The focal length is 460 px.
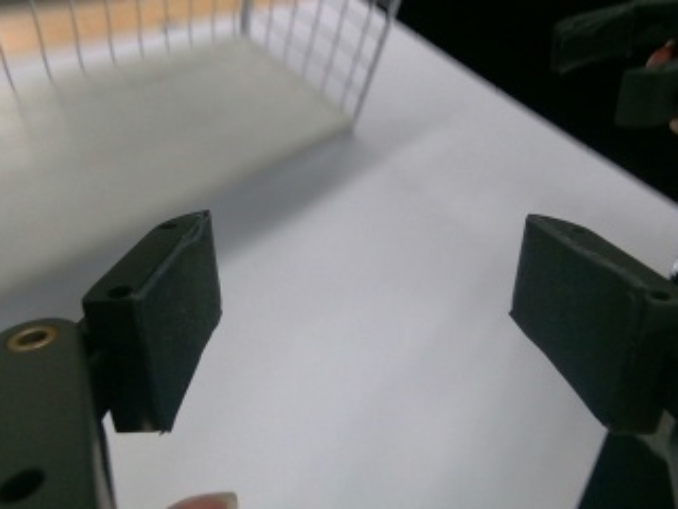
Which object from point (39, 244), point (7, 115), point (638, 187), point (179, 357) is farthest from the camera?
point (638, 187)

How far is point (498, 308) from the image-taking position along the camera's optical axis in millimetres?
336

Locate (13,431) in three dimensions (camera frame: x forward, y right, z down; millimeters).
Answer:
(53, -38, 21)

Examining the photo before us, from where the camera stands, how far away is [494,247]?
37.6 centimetres

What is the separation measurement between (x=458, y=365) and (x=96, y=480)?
273 millimetres

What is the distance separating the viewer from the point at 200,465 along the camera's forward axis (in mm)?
220

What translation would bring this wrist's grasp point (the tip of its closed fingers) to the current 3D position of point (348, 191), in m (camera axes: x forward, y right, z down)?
(0.262, 0.003, -0.046)

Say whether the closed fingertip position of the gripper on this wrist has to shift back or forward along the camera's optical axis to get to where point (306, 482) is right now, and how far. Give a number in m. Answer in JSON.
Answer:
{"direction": "forward", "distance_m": 0.121}

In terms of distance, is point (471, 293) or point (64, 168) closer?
point (64, 168)

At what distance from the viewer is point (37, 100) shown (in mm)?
320

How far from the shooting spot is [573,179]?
1.554 ft

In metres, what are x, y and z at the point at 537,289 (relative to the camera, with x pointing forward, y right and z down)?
(0.100, 0.043, 0.008)

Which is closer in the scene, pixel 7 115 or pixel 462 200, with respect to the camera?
pixel 7 115

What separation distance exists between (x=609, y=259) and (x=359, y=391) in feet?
0.670

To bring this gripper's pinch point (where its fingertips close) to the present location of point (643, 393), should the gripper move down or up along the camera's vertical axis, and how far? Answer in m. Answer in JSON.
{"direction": "down", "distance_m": 0.028}

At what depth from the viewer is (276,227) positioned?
32.6 centimetres

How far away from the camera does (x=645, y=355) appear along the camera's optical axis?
0.243ft

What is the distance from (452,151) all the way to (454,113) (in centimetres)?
6.9

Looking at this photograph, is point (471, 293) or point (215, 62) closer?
point (471, 293)

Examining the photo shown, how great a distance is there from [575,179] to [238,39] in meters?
0.367

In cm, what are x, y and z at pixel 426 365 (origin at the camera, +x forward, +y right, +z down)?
(29.0, 5.5, 7.0)

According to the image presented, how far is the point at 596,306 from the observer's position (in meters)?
0.082

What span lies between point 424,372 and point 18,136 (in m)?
0.301

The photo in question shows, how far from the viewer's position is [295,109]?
395 millimetres

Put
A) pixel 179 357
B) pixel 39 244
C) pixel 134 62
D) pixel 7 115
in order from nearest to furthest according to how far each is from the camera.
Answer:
pixel 179 357, pixel 39 244, pixel 7 115, pixel 134 62

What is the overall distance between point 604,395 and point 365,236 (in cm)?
26.9

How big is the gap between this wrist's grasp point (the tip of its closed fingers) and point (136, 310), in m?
0.053
